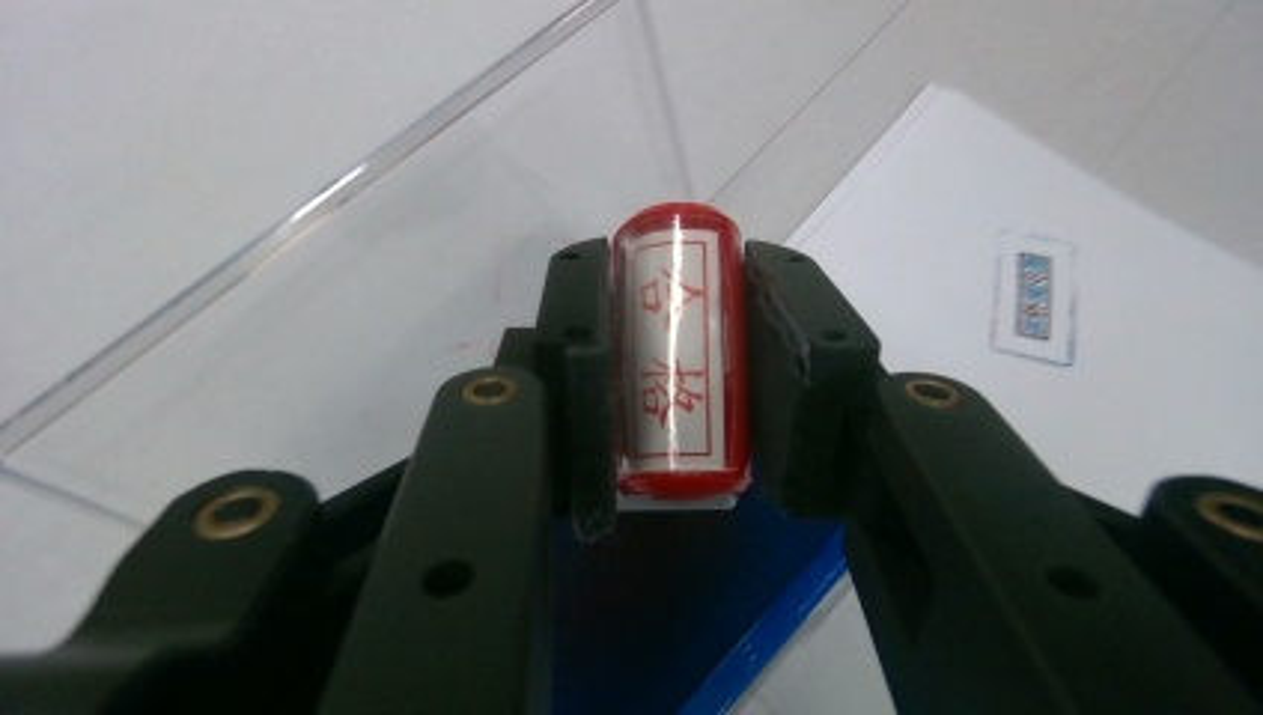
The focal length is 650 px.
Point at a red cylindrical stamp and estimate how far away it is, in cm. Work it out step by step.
Location: (680, 358)
Endpoints: (677, 203), (683, 501)
Span in the image = √((683 − 677)² + (501 − 203)²) = 298 px
Actual span ≈ 4.9 cm
Depth = focal length × actual span / span in the image = 650 × 4.9 / 298 = 10.7 cm
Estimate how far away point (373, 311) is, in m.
0.202
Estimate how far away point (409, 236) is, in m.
0.211
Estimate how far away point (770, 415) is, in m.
0.097
